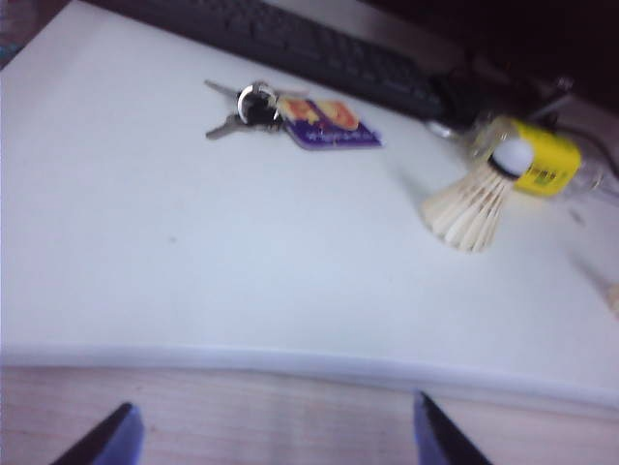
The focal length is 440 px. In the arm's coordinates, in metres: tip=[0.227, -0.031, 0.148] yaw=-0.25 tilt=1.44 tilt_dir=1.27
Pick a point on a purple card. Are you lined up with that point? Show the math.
Purple card: pixel (321, 125)
Spot straight below the gripper: below the picture
Gap right in the picture ≈ 0.035 m
Gap up in the picture ≈ 0.311 m
Picture right, in the arm's axes = (cos(yaw), sin(yaw)) = (cos(-0.25), sin(-0.25)) = (0.969, -0.247)
Picture up, in the arm's axes = (-sin(yaw), cos(yaw)) = (0.247, 0.969)
Move = gap right · picture right + gap up · picture up = 0.035 · (0.969, -0.247) + 0.311 · (0.247, 0.969) = (0.111, 0.293) m
New position = tip + move = (0.227, -0.031) + (0.111, 0.293) = (0.338, 0.262) m
Distance to move = √(0.111² + 0.293²) = 0.313 m
Lined up (within 0.02 m)? 0.313 ≥ 0.02, so no
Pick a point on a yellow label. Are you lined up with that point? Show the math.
Yellow label: pixel (555, 165)
Spot straight below the gripper: below the picture
Gap right in the picture ≈ 0.274 m
Gap up in the picture ≈ 0.349 m
Picture right, in the arm's axes = (cos(yaw), sin(yaw)) = (cos(-0.25), sin(-0.25)) = (0.969, -0.247)
Picture up, in the arm's axes = (-sin(yaw), cos(yaw)) = (0.247, 0.969)
Move = gap right · picture right + gap up · picture up = 0.274 · (0.969, -0.247) + 0.349 · (0.247, 0.969) = (0.352, 0.271) m
New position = tip + move = (0.227, -0.031) + (0.352, 0.271) = (0.579, 0.240) m
Distance to move = √(0.352² + 0.271²) = 0.444 m
Lined up (within 0.02 m)? 0.444 ≥ 0.02, so no
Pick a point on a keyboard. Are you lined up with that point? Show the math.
Keyboard: pixel (258, 31)
Spot straight below the gripper: below the picture
Gap right in the picture ≈ -0.044 m
Gap up in the picture ≈ 0.407 m
Picture right, in the arm's axes = (cos(yaw), sin(yaw)) = (cos(-0.25), sin(-0.25)) = (0.969, -0.247)
Picture up, in the arm's axes = (-sin(yaw), cos(yaw)) = (0.247, 0.969)
Move = gap right · picture right + gap up · picture up = -0.044 · (0.969, -0.247) + 0.407 · (0.247, 0.969) = (0.058, 0.405) m
New position = tip + move = (0.227, -0.031) + (0.058, 0.405) = (0.285, 0.374) m
Distance to move = √(0.058² + 0.405²) = 0.409 m
Lined up (within 0.02 m)? 0.409 ≥ 0.02, so no
